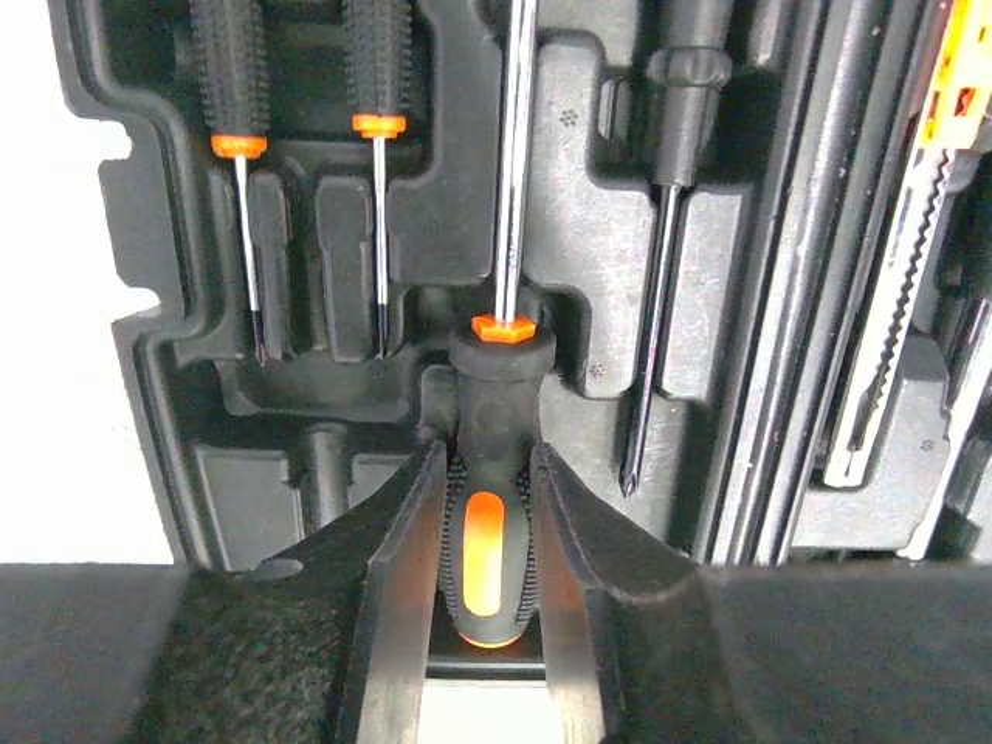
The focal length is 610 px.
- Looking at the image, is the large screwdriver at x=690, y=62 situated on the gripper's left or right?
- right
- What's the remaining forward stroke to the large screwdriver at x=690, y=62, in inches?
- 1.6 in
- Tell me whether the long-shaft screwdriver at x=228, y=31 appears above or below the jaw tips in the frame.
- above
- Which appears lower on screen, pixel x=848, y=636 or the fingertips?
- pixel x=848, y=636
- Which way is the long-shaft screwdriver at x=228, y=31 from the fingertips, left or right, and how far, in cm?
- 4.8 cm left
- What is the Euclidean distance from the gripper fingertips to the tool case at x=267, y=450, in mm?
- 55 mm
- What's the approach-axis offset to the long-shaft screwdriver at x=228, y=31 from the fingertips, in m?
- 0.044 m
